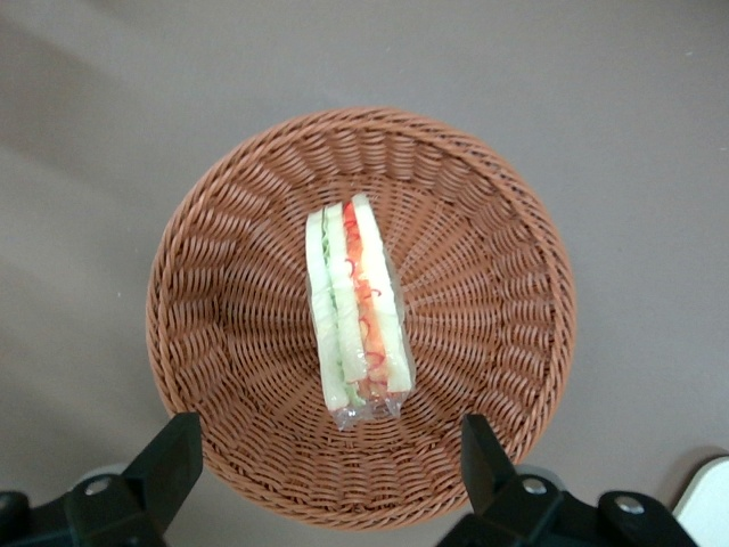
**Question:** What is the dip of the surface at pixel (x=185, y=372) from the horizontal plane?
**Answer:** 59°.

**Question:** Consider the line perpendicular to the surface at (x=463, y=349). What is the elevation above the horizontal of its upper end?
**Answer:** 86°.

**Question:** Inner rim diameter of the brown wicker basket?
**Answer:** 10.7 inches.

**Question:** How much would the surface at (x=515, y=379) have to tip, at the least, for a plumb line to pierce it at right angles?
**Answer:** 64°.

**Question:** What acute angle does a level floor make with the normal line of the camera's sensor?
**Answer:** 86°.

